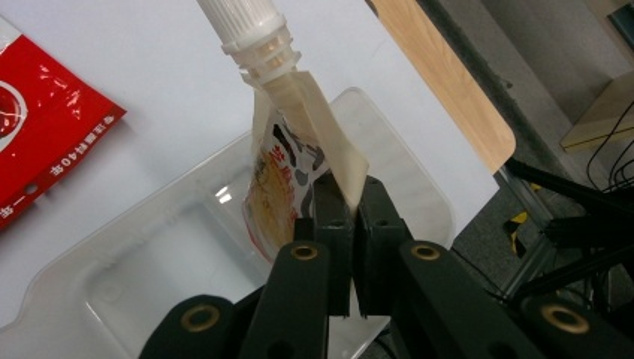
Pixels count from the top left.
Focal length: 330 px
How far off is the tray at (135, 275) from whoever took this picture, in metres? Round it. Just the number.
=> 0.23
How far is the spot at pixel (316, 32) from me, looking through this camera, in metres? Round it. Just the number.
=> 0.32
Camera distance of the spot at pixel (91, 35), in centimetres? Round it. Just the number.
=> 26
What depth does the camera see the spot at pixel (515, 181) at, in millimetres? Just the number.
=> 1170
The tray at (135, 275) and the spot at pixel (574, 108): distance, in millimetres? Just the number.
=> 1715
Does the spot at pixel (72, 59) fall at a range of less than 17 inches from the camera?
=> Yes.
